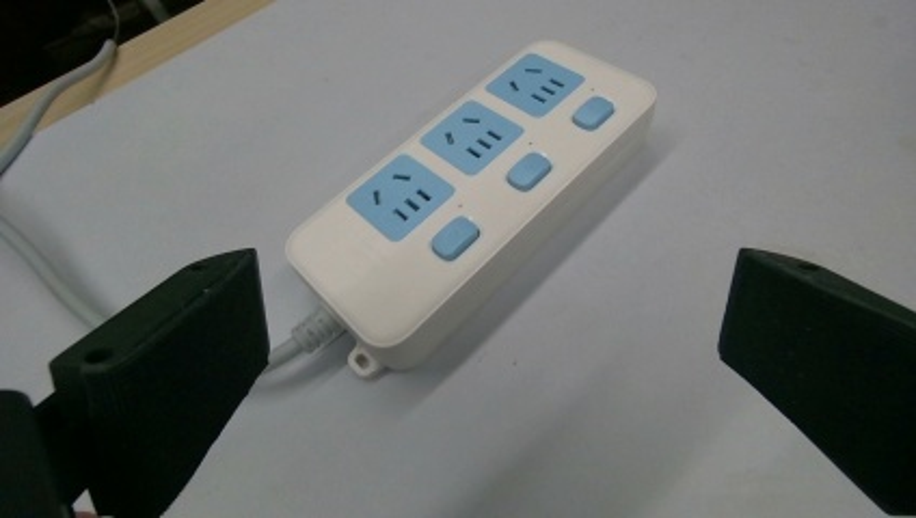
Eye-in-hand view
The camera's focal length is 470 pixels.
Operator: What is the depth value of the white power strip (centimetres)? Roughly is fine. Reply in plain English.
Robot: It's 19 centimeters away.
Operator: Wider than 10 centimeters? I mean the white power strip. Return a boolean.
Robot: False
